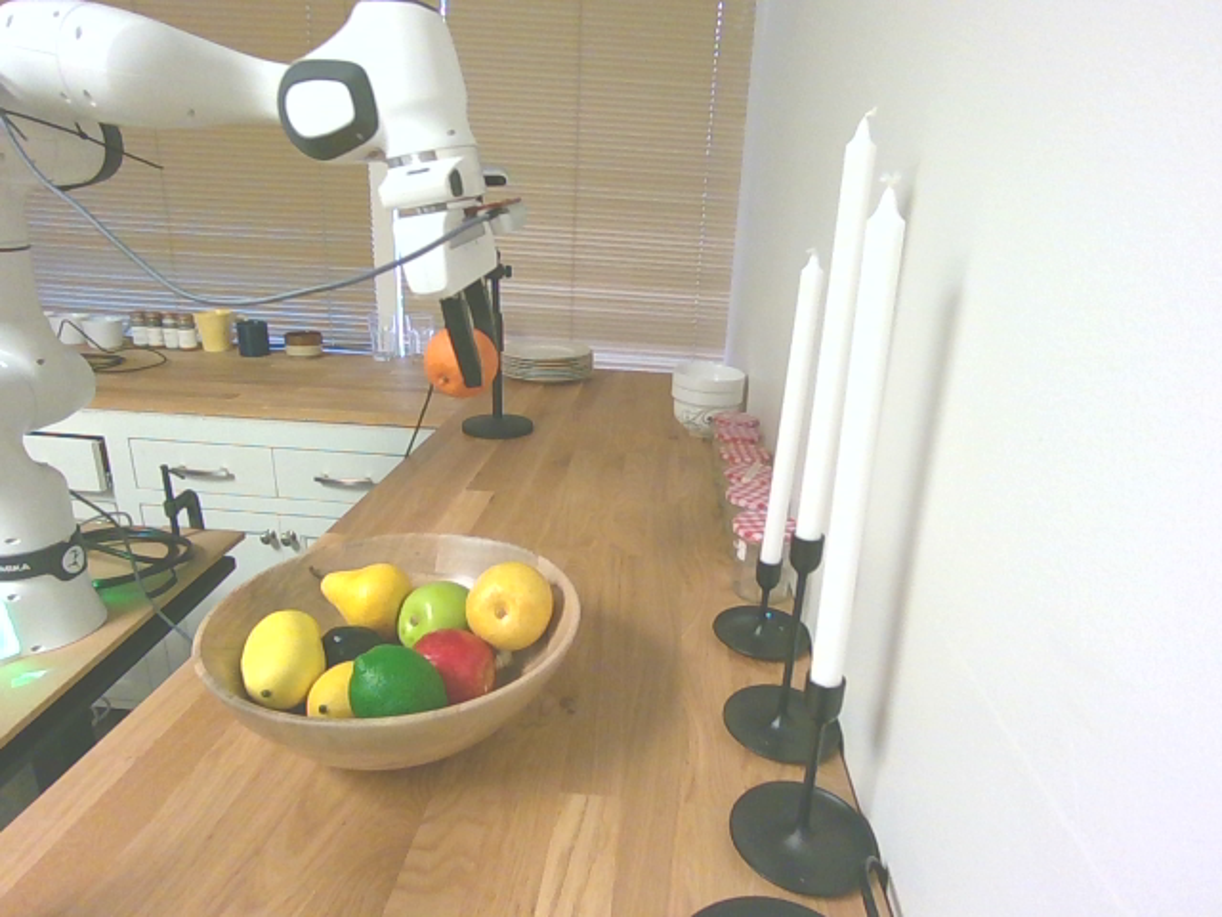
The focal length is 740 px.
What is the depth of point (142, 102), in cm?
72.8
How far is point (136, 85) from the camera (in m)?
0.717
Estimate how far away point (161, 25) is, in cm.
72.4
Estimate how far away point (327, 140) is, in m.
0.683
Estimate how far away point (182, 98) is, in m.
0.747
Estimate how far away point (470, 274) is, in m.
0.729
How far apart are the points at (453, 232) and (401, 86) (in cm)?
12.9
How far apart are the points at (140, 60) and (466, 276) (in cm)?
37.4
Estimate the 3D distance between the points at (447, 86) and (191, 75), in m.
0.289
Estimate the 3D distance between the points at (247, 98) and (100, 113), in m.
0.138
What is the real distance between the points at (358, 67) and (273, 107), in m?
0.205
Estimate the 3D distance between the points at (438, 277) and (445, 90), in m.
0.171
